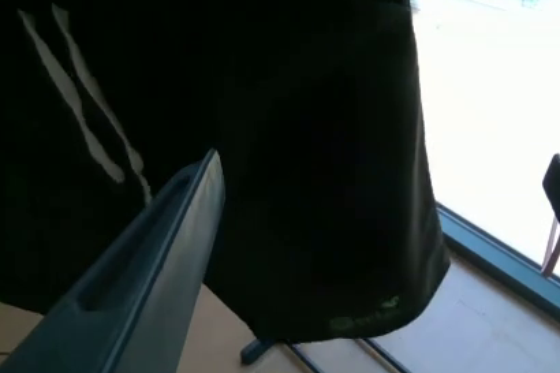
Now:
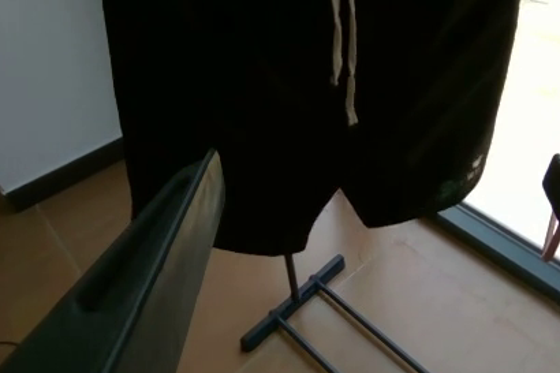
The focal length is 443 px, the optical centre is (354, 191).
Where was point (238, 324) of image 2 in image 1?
[237, 338]
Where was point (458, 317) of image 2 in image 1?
[458, 332]
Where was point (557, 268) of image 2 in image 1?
[557, 284]
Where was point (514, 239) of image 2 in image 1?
[513, 255]
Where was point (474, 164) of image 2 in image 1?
moved
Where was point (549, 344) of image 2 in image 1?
[549, 360]
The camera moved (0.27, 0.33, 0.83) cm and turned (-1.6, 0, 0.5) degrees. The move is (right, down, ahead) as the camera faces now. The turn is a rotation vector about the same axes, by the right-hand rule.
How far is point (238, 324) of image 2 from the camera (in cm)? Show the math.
Match in image 1: (237, 338)
Lens distortion: small
With the camera's turn undone = (237, 338) rotated by (1.6, 0, -0.5) degrees = (239, 325)
Disparity in x = 239 - 238 = 1 px, too small to triangulate
Depth by eye: about 133.7 cm
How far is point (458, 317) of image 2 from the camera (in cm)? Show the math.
Match in image 1: (458, 332)
Lens distortion: small
With the camera's turn undone = (458, 332) rotated by (1.6, 0, -0.5) degrees = (458, 318)
Disparity in y = 318 - 317 = 1 px, too small to triangulate
Depth by eye: about 129.6 cm
